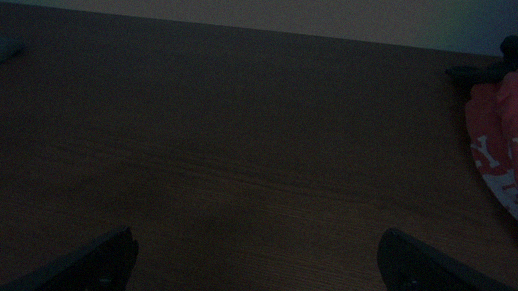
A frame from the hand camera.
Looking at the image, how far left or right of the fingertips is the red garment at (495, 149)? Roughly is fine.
Right: 11 inches.
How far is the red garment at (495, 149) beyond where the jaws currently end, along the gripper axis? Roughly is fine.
8 inches.
